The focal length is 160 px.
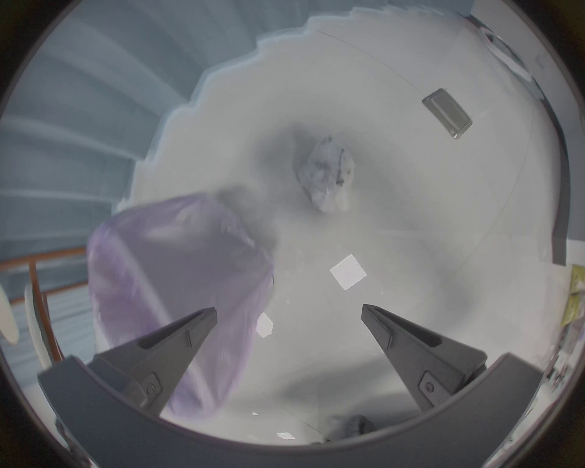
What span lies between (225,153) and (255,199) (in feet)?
0.441

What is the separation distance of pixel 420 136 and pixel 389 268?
10.77 inches

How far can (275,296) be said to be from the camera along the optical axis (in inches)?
12.20

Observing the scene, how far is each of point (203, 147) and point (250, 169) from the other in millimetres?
154

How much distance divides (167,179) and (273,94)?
0.350m

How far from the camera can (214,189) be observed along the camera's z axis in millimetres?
324

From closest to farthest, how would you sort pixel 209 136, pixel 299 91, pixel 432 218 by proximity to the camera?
pixel 432 218, pixel 299 91, pixel 209 136

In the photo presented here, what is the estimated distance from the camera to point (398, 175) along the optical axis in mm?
247

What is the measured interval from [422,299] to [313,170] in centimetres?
32.8

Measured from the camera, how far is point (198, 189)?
33.2 centimetres

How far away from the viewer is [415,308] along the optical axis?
251 mm

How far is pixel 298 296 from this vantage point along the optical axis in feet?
0.982

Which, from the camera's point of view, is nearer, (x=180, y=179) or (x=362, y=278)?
(x=362, y=278)

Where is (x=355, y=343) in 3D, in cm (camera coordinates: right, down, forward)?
(13.6, 23.1, 27.9)

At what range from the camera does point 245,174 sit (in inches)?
12.07

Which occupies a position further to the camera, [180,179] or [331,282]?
[180,179]

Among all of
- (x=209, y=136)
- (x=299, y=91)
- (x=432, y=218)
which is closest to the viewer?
(x=432, y=218)

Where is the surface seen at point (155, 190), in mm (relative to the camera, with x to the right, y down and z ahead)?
(-398, -127, 364)

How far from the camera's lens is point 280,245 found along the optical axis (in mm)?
301

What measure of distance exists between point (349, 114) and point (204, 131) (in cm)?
34.0

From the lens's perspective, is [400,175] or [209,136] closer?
[400,175]

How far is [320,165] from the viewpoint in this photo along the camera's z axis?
0.737 ft

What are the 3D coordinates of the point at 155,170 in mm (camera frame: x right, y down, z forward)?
(-411, -191, 362)
